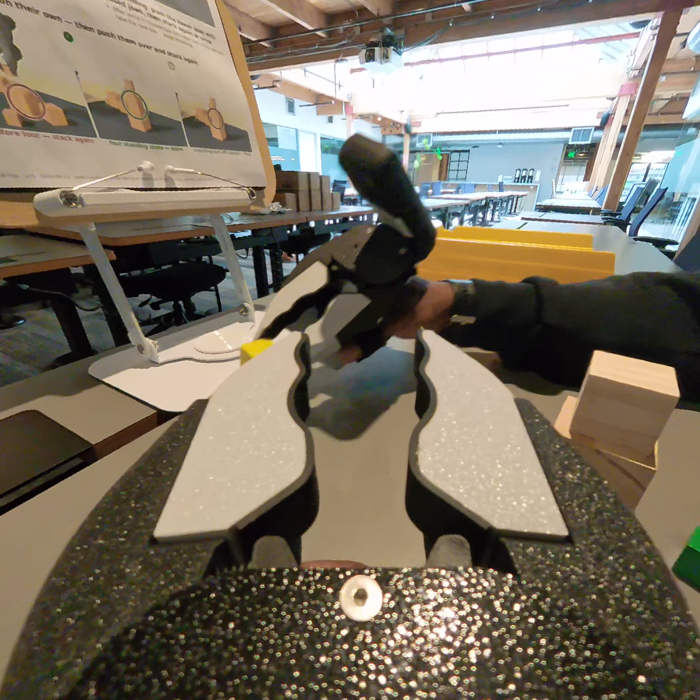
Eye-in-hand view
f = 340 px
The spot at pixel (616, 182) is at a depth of 4.674 meters.
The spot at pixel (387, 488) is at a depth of 0.221 meters.
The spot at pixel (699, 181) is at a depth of 4.214 meters.
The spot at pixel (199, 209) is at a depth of 0.390 meters.
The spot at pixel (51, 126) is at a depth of 0.288 meters.
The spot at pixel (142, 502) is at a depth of 0.067 meters.
